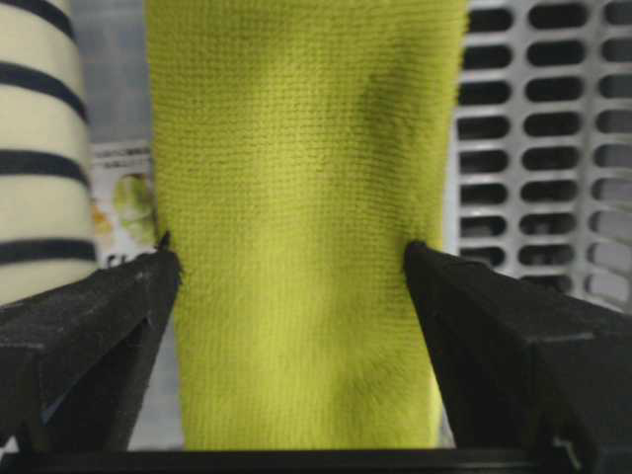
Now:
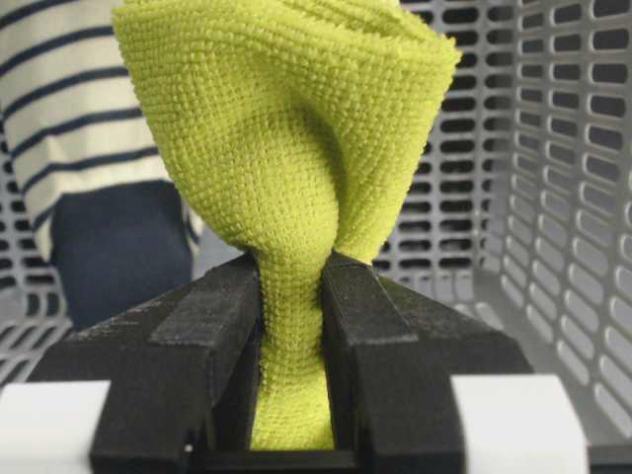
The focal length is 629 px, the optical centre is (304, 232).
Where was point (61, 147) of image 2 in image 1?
out of view
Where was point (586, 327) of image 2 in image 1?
out of view
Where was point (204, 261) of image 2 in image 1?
hidden
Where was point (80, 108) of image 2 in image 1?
out of view
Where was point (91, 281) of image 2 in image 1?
out of view
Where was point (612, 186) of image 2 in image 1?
out of view
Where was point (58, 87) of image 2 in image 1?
out of view
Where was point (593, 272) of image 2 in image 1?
out of view
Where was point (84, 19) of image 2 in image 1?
out of view
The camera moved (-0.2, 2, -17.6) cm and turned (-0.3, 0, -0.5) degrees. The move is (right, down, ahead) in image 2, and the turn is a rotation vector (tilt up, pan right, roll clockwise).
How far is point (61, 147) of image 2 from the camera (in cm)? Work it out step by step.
In image 1: out of view, so can't triangulate
Depth ≈ 31.5 cm
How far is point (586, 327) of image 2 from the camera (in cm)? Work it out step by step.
In image 1: out of view, so can't triangulate
Depth ≈ 35.6 cm
